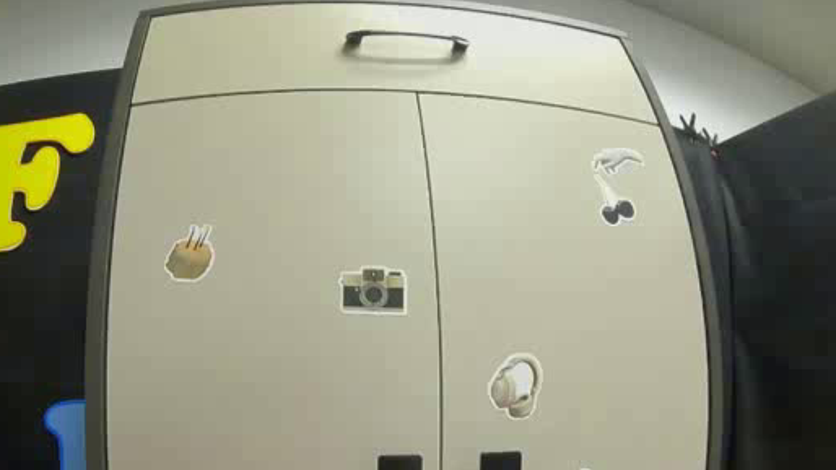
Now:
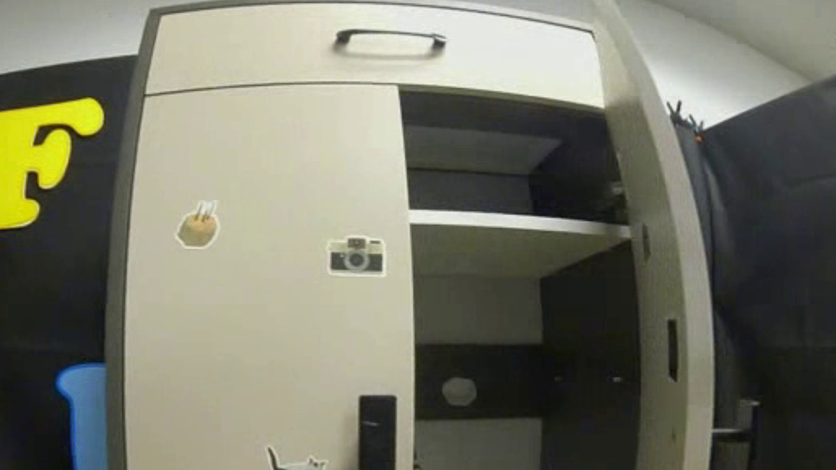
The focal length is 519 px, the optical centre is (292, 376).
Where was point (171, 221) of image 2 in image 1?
[159, 249]
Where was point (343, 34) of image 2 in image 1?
[354, 36]
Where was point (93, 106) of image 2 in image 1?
[84, 121]
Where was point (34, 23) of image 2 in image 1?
[25, 35]
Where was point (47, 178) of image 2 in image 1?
[35, 198]
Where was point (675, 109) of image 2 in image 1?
[689, 123]
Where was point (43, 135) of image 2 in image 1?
[31, 153]
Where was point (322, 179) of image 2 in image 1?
[331, 196]
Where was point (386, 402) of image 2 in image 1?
[409, 462]
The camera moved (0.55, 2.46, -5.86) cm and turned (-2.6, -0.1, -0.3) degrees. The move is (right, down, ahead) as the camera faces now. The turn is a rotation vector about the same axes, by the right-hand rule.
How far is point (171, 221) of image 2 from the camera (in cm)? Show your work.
Same point in image 1: (159, 249)
Lens distortion: too large to triangulate
Depth by eye: about 44.7 cm
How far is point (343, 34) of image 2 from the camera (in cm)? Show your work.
Same point in image 1: (354, 36)
Lens distortion: too large to triangulate
Depth by eye: about 43.4 cm
